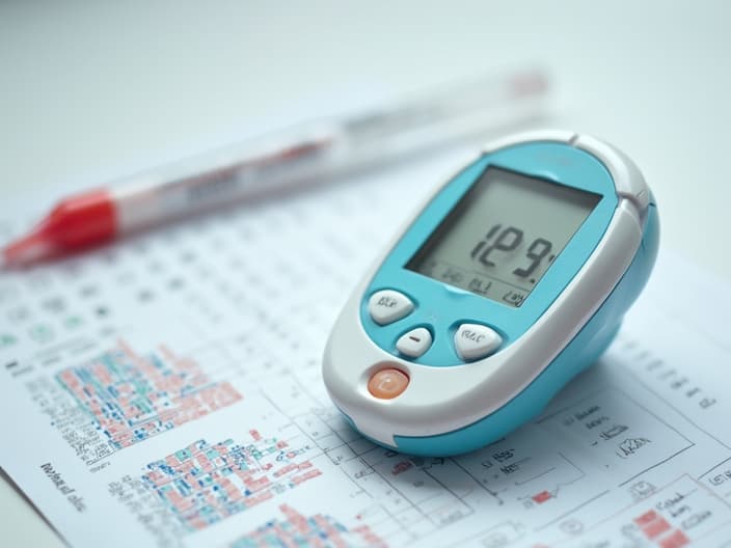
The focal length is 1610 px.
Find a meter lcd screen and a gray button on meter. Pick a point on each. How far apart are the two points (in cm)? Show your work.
Meter lcd screen: at (504, 236), depth ≈ 39.7 cm
Gray button on meter: at (476, 340), depth ≈ 37.0 cm
Offset in the image plane ≈ 2.6 cm
Depth offset = 39.7 - 37.0 = 2.7 cm
Total distance = √(offset in the image plane² + depth offset²) = √(2.6² + 2.7²) = 3.7 cm
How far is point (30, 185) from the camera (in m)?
0.493
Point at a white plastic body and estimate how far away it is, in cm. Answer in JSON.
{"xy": [513, 361], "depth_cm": 36.4}
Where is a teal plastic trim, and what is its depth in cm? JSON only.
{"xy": [558, 367], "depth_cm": 37.1}
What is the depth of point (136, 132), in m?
0.523
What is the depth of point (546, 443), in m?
0.382
